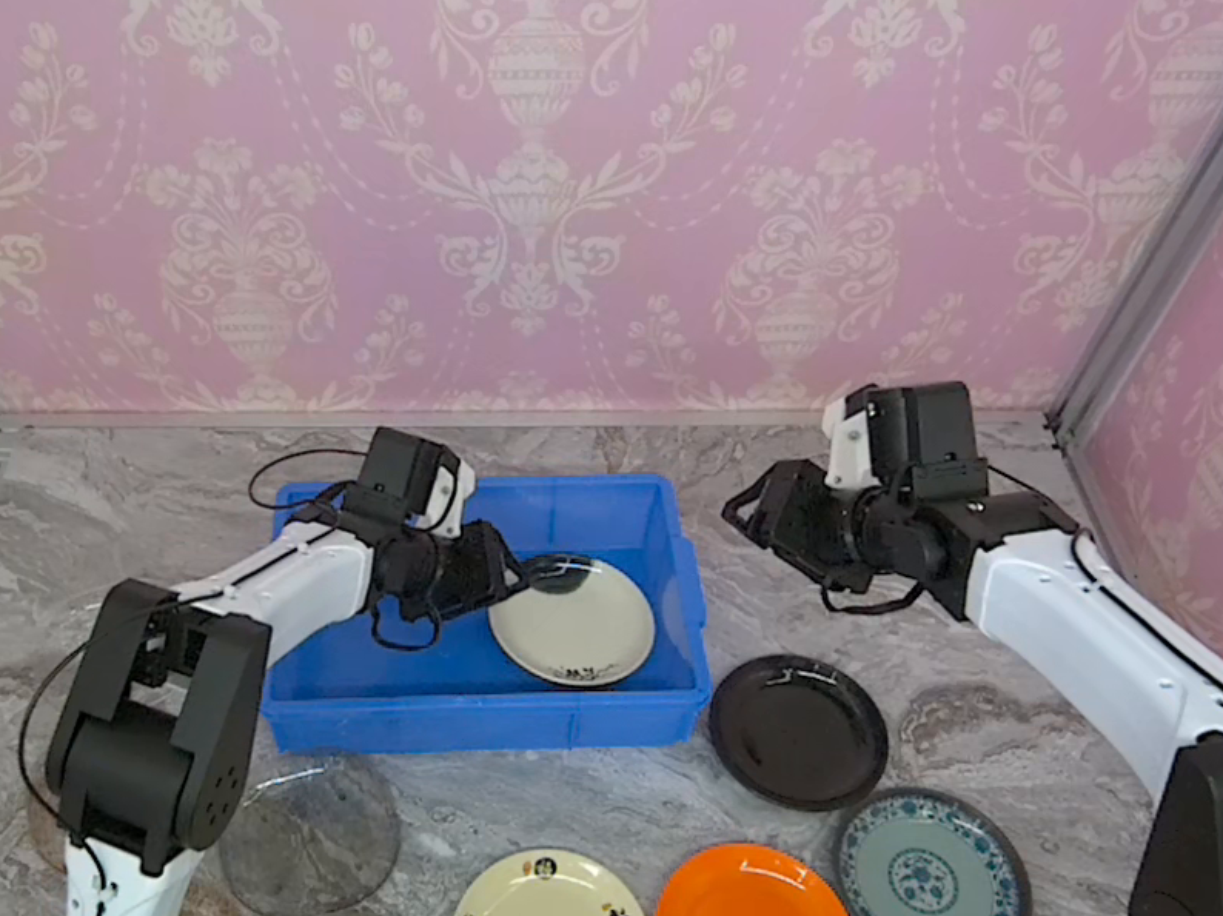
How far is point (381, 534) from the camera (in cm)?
80.0
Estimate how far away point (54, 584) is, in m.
1.106
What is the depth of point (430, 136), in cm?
101.0
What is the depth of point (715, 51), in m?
0.953
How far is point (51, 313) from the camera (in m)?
1.178
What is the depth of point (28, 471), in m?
1.208
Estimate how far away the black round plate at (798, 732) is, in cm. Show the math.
Opposite edges: (735, 668), (862, 795)
Physical size ≈ 14.7 cm
Apparent size = √((862 - 735)² + (795 - 668)²) = 180 px
Focal length ≈ 1140 px
Depth = focal length × physical size / apparent size = 1140 × 14.7 / 180 = 93.1 cm
